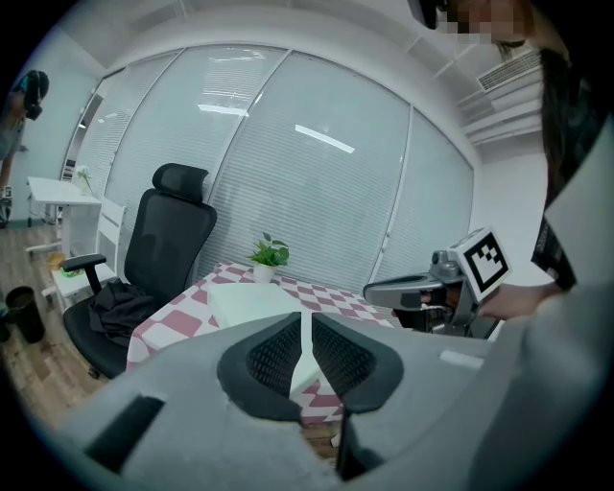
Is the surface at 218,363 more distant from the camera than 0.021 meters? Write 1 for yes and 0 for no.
1
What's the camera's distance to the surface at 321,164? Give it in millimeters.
About 782 millimeters.
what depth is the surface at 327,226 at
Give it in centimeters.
About 83.1 centimeters.
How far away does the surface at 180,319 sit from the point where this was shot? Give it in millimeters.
About 246 millimeters.
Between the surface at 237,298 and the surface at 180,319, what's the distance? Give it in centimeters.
About 14.8 centimeters.
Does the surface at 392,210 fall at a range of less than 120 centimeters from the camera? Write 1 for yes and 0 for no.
1
